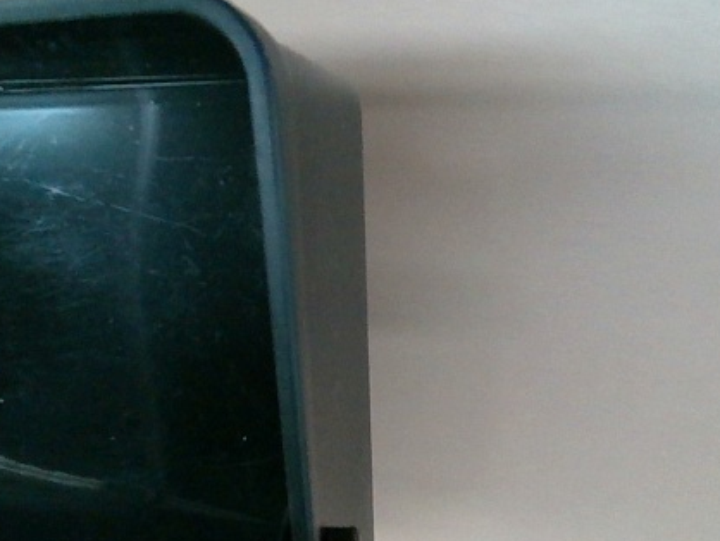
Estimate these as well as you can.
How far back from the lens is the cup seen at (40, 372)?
The camera can't see the cup from here.

